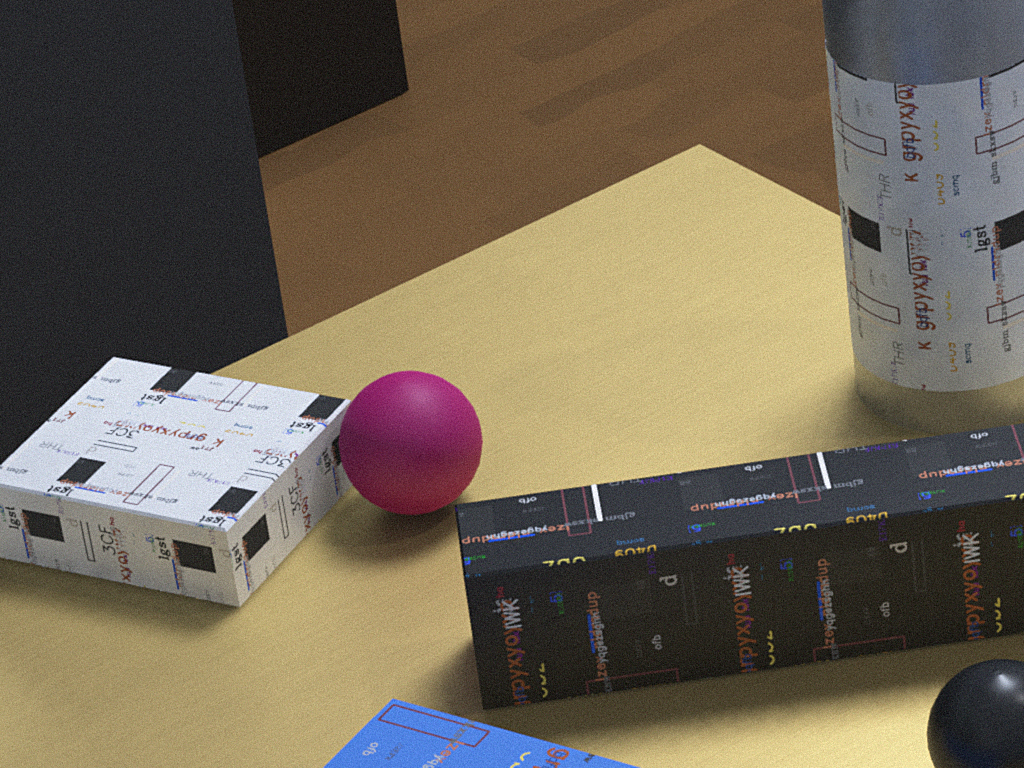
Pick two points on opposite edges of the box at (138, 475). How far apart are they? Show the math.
Actual size ≈ 9.6 cm
Endpoints: (14, 453), (329, 509)
Size in the image = sqrt((329 - 14)^2 + (509 - 453)^2) = 320 px
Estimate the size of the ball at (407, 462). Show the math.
Actual size ≈ 4.2 cm
Endpoints: (400, 513), (420, 372)
Size in the image = sqrt((420 - 400)^2 + (513 - 372)^2) = 142 px
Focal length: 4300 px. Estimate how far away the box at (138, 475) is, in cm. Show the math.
Depth = focal length * actual size / size in the image = 4300 * 9.6 / 320 = 129.0 cm
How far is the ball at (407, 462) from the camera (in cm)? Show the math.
Depth = focal length * actual size / size in the image = 4300 * 4.2 / 142 = 127.2 cm
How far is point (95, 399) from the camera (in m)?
1.309
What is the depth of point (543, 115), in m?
2.919
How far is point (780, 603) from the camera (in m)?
1.184
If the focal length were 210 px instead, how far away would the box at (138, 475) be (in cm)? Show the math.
Depth = focal length * actual size / size in the image = 210 * 9.6 / 320 = 6.3 cm
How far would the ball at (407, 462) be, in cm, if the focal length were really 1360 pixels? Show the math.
Depth = focal length * actual size / size in the image = 1360 * 4.2 / 142 = 40.2 cm
